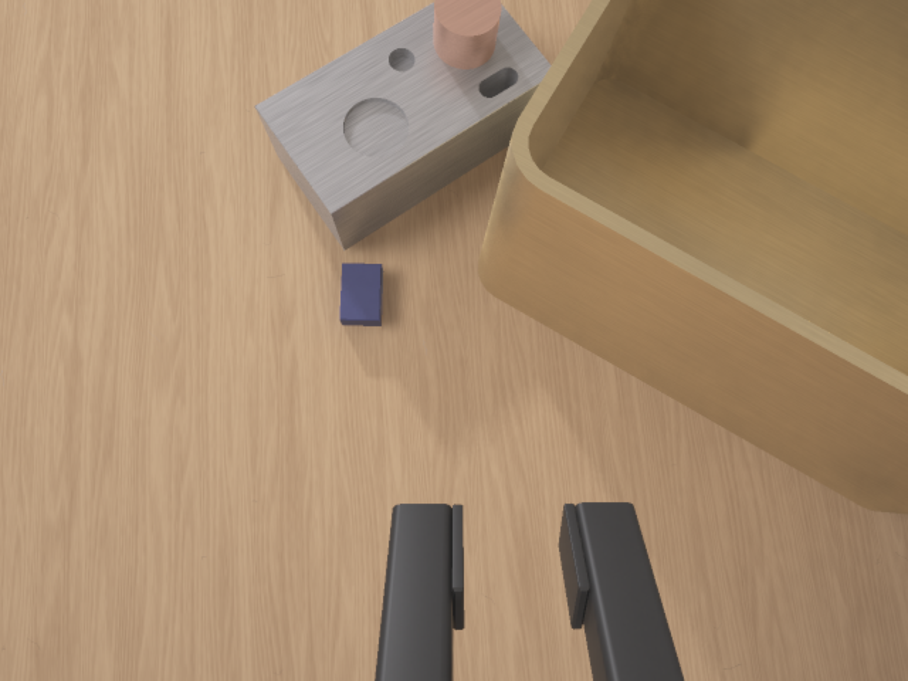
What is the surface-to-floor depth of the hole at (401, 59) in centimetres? 1 cm
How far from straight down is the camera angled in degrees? 12 deg
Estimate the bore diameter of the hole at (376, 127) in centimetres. 4 cm
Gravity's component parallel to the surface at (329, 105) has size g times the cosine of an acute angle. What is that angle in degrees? 90 deg
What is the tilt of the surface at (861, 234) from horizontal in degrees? 0 deg
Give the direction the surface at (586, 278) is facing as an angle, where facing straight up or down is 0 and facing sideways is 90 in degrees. 90 deg
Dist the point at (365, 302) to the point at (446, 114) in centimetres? 14 cm
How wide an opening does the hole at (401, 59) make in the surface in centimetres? 2 cm
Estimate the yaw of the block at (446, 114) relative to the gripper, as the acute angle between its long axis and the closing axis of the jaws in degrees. 35 deg
